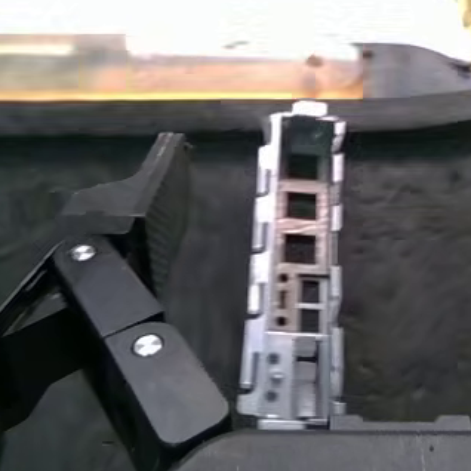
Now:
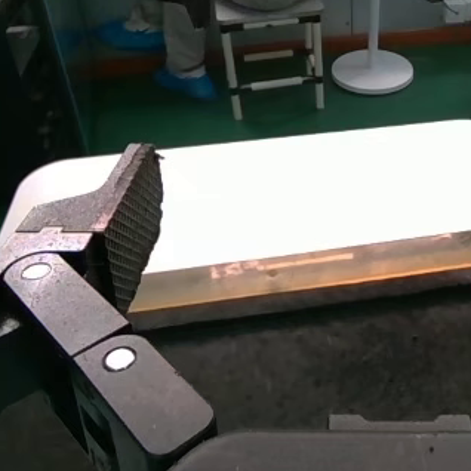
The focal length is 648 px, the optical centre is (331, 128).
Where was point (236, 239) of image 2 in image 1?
out of view
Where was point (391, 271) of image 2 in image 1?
[125, 89]
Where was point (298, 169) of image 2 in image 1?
out of view
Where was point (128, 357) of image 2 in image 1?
on the gripper
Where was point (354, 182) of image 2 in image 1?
out of view
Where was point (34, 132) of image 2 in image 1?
out of view
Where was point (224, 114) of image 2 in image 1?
out of view
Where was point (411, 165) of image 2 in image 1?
out of view
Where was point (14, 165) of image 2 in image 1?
out of view
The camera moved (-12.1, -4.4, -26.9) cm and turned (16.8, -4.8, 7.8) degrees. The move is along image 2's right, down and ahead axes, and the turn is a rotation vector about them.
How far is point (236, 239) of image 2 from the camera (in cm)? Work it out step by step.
Match in image 1: out of view, so can't triangulate
Estimated depth ≈ 64.5 cm
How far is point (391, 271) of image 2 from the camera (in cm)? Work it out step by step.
Match in image 1: (125, 89)
Lens distortion: small
With the camera's turn undone = (125, 89) rotated by (-16.8, 4.8, -7.8) degrees = (188, 305)
Disparity in x = 188 − 391 = -203 px
Pixels from centre = 188 − 331 = -143 px
Depth = (focal length × move right − pixels from centre × move ahead) / disparity = (648 × (-12.1) − (-143) × (-26.9)) / (-203) = (-7840.8 − 3846.7) / (-203) = -11687.5 / (-203) = 57.6 cm
